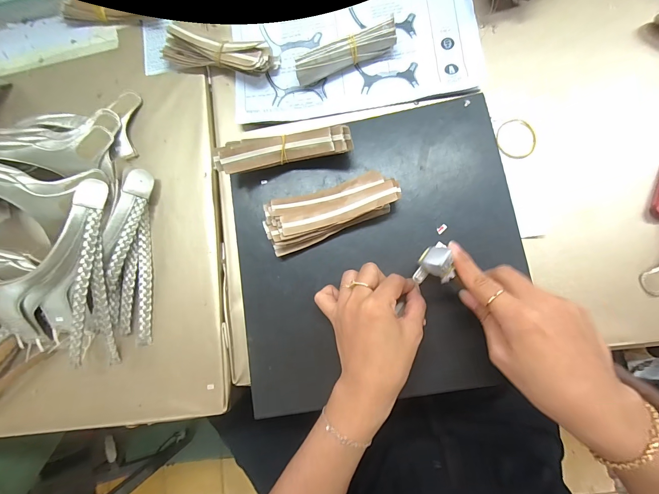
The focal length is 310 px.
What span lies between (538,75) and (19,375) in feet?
2.320

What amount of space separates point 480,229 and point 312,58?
27.4 centimetres

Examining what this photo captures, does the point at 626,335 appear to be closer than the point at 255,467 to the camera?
Yes

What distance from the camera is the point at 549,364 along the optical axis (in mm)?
213

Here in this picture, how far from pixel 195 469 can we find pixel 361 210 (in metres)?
1.157

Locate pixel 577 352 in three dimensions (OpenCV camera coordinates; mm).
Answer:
(172, 73, 214)

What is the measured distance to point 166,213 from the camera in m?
0.387

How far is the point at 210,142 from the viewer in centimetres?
39.9

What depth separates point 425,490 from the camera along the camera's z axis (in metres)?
0.336

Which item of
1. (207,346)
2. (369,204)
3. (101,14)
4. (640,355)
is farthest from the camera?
(640,355)

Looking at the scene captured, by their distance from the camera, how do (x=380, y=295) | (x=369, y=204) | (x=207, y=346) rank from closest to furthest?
(x=380, y=295)
(x=369, y=204)
(x=207, y=346)

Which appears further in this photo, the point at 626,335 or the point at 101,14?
the point at 101,14

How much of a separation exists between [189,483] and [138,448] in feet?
0.693

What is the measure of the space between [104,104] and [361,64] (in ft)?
1.110

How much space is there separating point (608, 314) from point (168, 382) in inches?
19.00

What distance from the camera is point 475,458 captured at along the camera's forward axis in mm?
351

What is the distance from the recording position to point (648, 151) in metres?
0.335

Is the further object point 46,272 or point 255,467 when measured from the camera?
point 255,467

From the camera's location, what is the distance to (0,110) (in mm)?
424

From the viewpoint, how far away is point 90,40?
43.3 centimetres

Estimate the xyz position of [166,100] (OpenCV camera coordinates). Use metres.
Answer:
(-0.211, -0.191, 0.407)

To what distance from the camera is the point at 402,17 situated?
0.384 meters

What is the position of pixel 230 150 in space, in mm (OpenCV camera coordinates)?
(-102, -100, 324)
